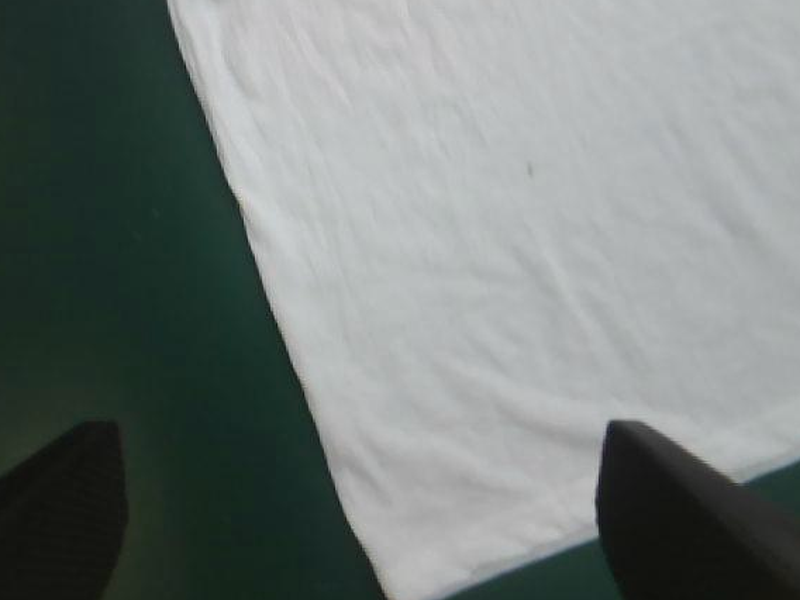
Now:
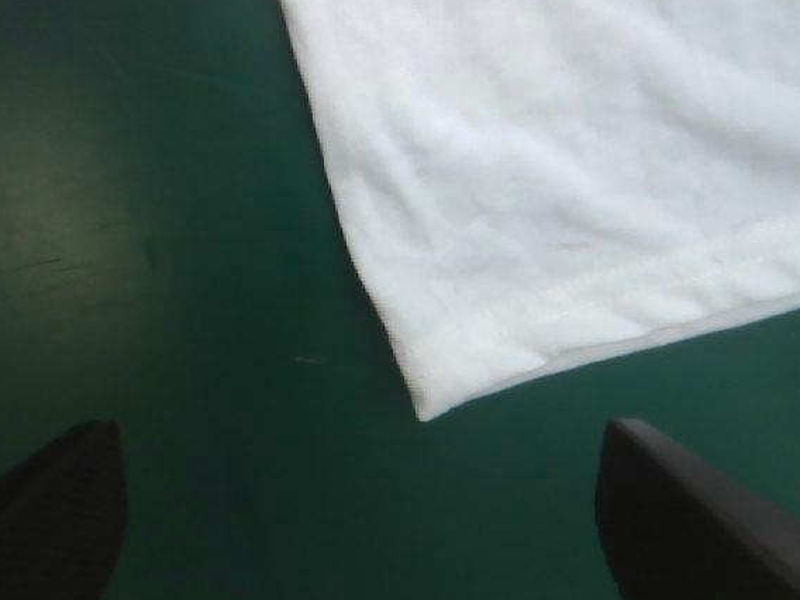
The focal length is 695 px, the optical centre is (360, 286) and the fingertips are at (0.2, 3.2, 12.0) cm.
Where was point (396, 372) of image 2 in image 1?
[378, 588]
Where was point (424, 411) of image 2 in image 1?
out of view
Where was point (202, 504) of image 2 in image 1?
out of view
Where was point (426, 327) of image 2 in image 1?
[394, 556]
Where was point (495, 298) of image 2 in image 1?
[435, 535]
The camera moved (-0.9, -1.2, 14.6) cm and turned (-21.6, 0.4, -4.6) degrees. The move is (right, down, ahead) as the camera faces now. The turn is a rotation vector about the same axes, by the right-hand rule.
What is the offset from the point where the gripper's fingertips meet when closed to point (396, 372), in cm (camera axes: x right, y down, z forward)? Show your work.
Same point in image 1: (378, 588)
Lens distortion: small
Corrected for the turn = (378, 588) rotated by (21.6, -0.4, 4.6) degrees = (360, 309)
Parallax in y = 309 - 372 = -63 px
Pixels from centre = 309 - 286 = 23 px
Depth = (focal length * move down - pixels from centre * move ahead) / parallax = (695 * (-1.2) - 23 * 14.6) / (-63) = (-834 - 335.8) / (-63) = -1169.8 / (-63) = 18.6 cm
Right of the camera = (x - centre x) * depth / focal length = (396 - 360) * 18.6 / 695 = 1.0 cm
Down from the camera = (y - centre y) * depth / focal length = (372 - 286) * 18.6 / 695 = 2.3 cm
From the fingertips = (right, down, depth) - fingertips = (1.0, 2.3, 18.6) - (0.2, 3.2, 12.0) = (0.8, -0.9, 6.6) cm
Between the fingers? no
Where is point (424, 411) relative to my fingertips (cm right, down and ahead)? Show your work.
Same point in image 1: out of view, so can't triangulate
Depth ~ 18.6 cm
Right of the camera = (x - centre x) * depth / focal length = (424 - 360) * 18.6 / 695 = 1.7 cm
Down from the camera = (y - centre y) * depth / focal length = (411 - 286) * 18.6 / 695 = 3.3 cm
From the fingertips = (right, down, depth) - fingertips = (1.7, 3.3, 18.6) - (0.2, 3.2, 12.0) = (1.5, 0.1, 6.6) cm
Between the fingers? no
